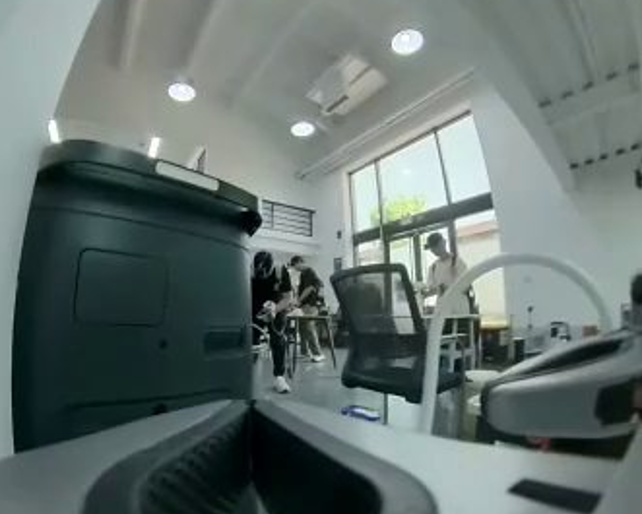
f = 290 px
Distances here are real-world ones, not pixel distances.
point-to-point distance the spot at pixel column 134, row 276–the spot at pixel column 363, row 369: 1.32 m
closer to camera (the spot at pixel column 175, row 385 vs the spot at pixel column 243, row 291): the spot at pixel column 175, row 385
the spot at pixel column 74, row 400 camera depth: 0.32 m
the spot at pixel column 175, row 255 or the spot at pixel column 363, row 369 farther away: the spot at pixel column 363, row 369
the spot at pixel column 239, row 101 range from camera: 6.14 m
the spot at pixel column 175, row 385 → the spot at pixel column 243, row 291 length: 0.26 m
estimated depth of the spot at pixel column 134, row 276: 0.43 m
